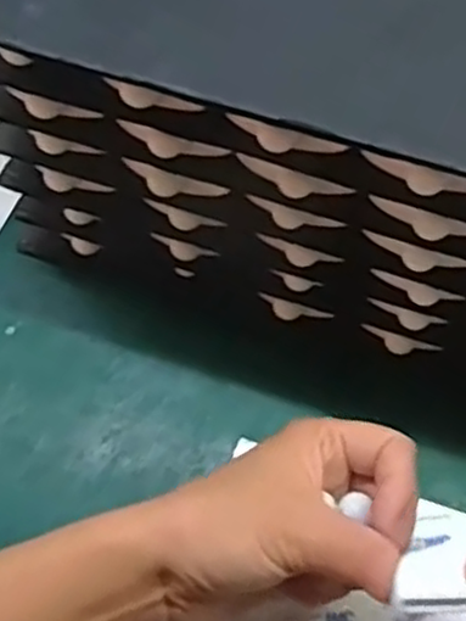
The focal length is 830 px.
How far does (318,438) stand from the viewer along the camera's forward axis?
34.2cm

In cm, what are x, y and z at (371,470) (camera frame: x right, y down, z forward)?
(5.6, 6.4, 33.6)

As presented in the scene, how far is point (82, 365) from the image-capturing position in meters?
0.439

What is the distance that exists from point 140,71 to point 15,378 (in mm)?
188

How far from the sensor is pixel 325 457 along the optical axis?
34.0cm

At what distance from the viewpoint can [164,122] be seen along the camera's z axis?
0.343 metres

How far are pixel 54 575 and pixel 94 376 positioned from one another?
0.412 feet

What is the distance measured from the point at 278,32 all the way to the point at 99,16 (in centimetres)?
7.3

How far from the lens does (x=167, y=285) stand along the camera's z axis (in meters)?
0.450

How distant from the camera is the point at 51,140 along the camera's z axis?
392mm

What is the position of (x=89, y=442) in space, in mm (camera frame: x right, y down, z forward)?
(-69, 63, 417)

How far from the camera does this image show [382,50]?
0.321 m

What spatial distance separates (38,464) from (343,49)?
243mm

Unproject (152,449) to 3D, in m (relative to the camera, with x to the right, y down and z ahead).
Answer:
(-0.038, 0.067, 0.416)

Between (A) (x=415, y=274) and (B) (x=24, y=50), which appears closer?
(B) (x=24, y=50)

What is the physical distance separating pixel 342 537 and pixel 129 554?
80mm

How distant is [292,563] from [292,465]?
0.123 ft

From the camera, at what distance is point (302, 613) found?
0.375 metres

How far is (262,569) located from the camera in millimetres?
311
